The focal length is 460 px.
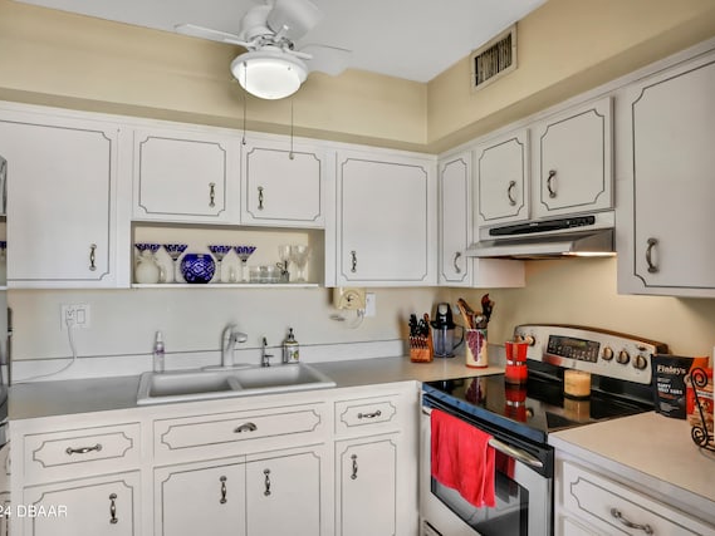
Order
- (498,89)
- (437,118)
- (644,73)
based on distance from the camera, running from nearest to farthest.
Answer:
(644,73) < (498,89) < (437,118)

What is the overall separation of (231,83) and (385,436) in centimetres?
180

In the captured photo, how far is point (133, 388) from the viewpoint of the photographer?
2.09 metres

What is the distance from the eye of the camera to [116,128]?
211 cm

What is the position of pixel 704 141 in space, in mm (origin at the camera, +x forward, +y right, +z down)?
(1375, 1046, -383)

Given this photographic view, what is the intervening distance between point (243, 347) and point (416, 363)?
97 centimetres

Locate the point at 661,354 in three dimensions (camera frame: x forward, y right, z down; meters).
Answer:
(1.68, 1.12, 0.32)

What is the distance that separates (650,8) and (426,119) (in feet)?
4.15

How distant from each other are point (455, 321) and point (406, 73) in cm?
154

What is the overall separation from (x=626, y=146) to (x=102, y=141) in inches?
84.4

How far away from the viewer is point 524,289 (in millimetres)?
2460

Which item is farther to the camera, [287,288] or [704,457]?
[287,288]

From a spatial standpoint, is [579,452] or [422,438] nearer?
[579,452]

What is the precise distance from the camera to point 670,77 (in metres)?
1.49

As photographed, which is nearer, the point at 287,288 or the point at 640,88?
the point at 640,88

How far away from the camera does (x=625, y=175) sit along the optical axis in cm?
162

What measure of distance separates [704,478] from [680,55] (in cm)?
127

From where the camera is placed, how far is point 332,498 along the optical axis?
2083 mm

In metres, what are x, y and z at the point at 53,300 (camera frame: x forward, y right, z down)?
(2.25, -1.45, 0.16)

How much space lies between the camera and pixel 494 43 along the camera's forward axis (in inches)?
80.9

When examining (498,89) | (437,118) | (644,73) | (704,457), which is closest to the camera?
(704,457)

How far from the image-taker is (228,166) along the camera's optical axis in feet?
7.50

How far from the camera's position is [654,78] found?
1.54m
